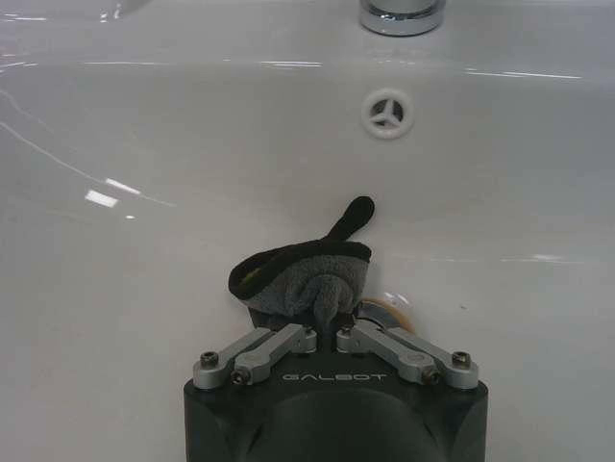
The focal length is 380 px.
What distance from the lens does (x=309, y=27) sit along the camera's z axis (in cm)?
23.0

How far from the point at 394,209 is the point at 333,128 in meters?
0.066

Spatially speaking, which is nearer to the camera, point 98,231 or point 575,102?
point 575,102

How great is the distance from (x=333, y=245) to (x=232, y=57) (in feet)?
0.413

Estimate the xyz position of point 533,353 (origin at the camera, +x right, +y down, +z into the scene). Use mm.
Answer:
(134, 69, 212)

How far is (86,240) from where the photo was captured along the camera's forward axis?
0.897ft

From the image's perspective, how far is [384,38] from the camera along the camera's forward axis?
8.47 inches

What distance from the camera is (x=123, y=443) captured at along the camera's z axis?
0.700 ft

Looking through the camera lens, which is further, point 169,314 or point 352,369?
point 169,314

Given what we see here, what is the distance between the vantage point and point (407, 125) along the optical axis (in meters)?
0.209

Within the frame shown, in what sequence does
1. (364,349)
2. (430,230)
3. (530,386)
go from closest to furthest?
(364,349), (530,386), (430,230)

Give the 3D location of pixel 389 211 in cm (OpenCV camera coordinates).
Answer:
(5.8, -1.5, 24.5)

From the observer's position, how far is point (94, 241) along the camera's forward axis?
271mm

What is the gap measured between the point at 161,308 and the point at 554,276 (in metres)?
0.251

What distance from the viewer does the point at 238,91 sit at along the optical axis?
222 millimetres

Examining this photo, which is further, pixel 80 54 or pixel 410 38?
pixel 80 54

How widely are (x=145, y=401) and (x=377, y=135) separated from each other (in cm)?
21.1

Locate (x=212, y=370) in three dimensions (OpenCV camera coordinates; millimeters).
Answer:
(-29, 44, 120)

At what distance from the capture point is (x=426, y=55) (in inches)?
7.85

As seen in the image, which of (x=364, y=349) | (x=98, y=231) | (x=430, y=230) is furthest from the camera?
(x=98, y=231)

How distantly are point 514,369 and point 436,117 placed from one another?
149 millimetres

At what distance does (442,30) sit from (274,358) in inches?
7.97

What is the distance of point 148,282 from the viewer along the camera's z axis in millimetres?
261
